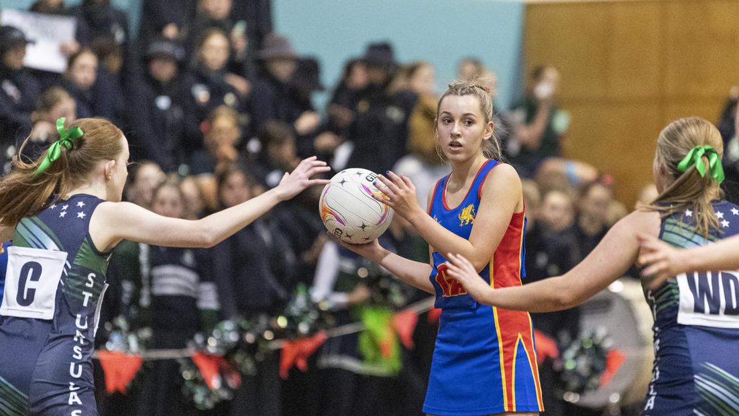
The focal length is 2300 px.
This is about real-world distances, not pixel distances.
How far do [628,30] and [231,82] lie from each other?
25.6 feet

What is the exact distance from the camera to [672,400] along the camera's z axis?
26.8 feet

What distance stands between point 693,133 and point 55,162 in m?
2.57

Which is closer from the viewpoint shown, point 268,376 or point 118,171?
point 118,171

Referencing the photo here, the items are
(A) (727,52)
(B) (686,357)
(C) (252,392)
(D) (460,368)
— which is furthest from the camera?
(A) (727,52)

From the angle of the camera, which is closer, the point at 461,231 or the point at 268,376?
the point at 461,231

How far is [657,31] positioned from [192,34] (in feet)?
24.0

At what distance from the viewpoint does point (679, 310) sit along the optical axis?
27.2ft

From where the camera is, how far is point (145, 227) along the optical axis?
29.2 feet

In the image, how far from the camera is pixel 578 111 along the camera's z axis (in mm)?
27570

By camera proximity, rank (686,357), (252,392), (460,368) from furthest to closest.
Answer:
(252,392) > (460,368) > (686,357)

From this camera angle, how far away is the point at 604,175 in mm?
23901

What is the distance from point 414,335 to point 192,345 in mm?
2505

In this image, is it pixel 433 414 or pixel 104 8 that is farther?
pixel 104 8

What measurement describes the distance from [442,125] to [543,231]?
30.0 feet

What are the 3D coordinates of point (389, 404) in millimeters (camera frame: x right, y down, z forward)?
(152, 1514, 17691)

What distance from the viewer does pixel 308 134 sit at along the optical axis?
21.2m

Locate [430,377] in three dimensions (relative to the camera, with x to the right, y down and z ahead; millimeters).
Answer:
(267, 736, 9993)

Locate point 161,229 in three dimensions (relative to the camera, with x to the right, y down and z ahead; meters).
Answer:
(-0.80, 0.08, 8.89)

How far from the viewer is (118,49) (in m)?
18.9

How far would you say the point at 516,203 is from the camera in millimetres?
9647

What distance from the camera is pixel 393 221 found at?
18062 mm

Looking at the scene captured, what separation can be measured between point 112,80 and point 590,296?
10.4m
